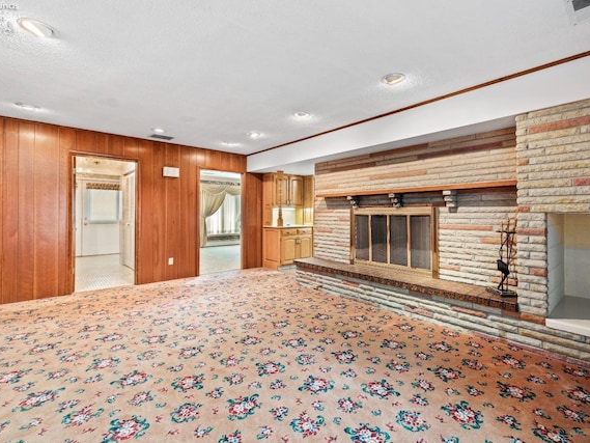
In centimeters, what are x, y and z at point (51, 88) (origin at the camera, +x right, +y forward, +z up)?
(-242, 316, 132)

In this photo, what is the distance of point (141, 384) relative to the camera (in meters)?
2.19

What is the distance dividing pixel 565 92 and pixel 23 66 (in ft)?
14.9

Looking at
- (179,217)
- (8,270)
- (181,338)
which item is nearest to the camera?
(181,338)

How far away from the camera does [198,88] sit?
309cm

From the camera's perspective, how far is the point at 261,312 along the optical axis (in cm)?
366

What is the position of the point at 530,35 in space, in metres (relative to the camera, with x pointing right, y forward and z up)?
(1.66, 2.06, 1.31)

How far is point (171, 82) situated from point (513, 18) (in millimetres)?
2790

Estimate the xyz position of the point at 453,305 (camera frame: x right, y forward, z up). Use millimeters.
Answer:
(1655, 3083, -874)

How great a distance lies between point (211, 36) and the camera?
218 cm

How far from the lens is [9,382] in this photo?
225 centimetres

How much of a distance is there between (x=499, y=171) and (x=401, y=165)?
1197 mm

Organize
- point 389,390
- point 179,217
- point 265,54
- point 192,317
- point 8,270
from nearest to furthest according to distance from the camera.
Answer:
1. point 389,390
2. point 265,54
3. point 192,317
4. point 8,270
5. point 179,217

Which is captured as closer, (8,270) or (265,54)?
(265,54)

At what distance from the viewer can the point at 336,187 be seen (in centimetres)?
502

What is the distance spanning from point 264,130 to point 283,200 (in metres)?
2.49

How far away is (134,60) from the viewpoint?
2.55 m

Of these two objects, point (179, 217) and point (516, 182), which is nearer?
point (516, 182)

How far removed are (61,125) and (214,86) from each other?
2870 millimetres

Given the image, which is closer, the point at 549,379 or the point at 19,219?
the point at 549,379

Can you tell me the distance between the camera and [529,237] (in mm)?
2585

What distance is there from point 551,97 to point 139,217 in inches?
217

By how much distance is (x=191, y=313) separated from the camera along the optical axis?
3.65 m
